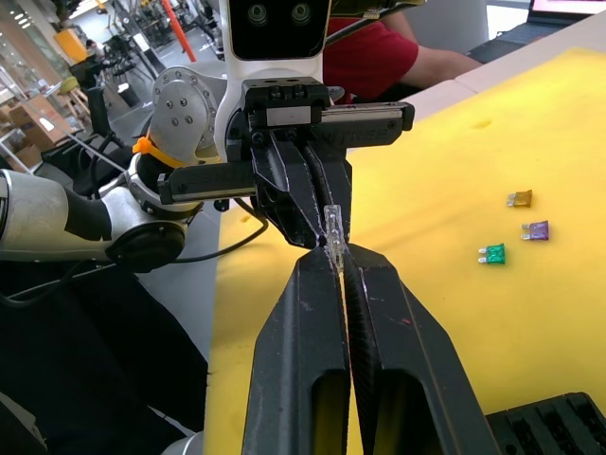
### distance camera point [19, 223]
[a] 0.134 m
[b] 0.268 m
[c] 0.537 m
b

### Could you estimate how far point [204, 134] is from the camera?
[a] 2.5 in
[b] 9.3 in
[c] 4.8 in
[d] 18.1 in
b

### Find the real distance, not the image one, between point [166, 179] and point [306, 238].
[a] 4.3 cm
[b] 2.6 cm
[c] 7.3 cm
c

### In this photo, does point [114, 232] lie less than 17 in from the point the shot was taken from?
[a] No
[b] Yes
b

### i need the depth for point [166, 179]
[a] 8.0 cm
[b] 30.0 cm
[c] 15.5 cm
c

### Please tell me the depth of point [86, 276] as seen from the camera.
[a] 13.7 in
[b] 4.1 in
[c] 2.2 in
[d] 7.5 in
a

